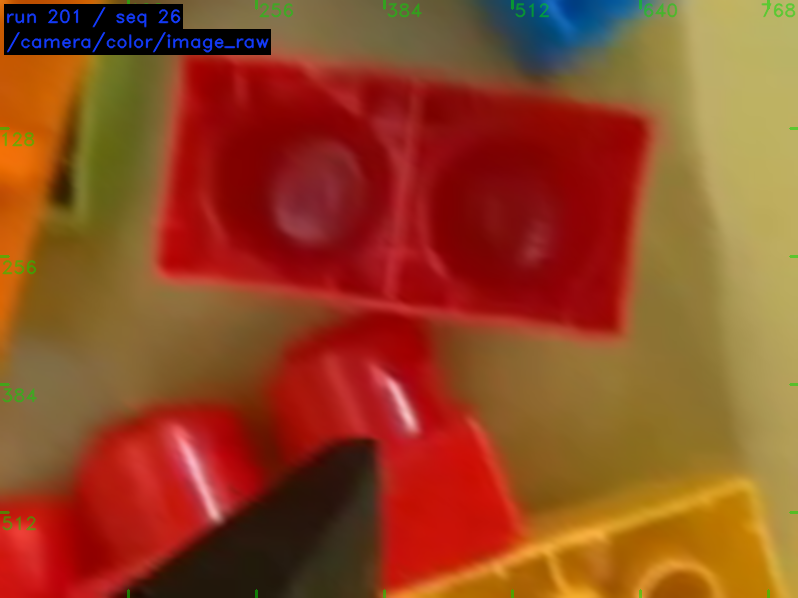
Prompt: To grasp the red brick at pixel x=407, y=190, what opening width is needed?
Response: 0.031 m.

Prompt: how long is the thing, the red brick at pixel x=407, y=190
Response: 0.062 m.

